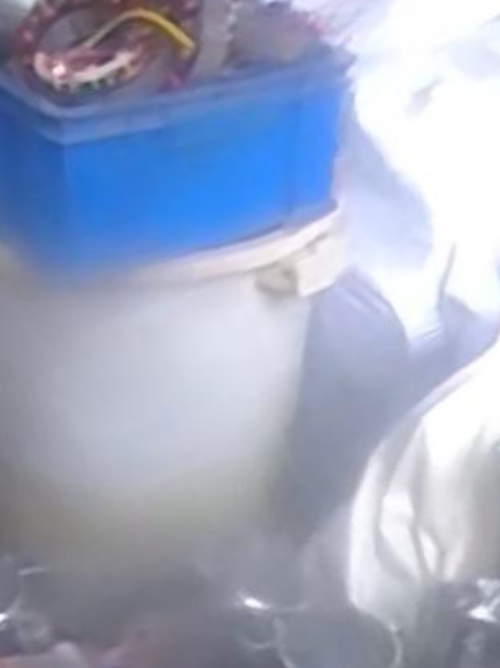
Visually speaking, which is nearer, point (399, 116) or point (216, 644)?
point (216, 644)

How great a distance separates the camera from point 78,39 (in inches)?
37.97

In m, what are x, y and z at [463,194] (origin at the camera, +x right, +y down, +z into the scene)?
(0.210, -0.136, 1.244)

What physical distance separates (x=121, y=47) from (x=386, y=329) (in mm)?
482

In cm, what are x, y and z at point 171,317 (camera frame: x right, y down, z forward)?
(-6.2, -1.3, 102.4)

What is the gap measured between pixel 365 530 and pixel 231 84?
1.261 feet

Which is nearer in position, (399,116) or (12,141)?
(12,141)

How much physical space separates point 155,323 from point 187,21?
236 millimetres

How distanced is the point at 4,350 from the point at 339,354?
400 millimetres

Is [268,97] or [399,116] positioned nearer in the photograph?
[268,97]

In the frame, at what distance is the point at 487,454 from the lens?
0.982 meters

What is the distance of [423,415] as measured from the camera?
1.038 metres

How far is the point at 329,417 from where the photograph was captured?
1405 mm

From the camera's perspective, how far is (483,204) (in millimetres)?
1243

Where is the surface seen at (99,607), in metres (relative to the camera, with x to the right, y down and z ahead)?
(-0.136, 0.247, 1.141)

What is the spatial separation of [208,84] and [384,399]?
1.741 feet

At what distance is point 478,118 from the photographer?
1219mm

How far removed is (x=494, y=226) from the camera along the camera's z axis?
125.1cm

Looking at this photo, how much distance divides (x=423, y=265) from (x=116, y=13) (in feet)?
1.377

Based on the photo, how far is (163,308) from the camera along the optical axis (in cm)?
101.9

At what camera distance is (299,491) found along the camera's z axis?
1463 millimetres
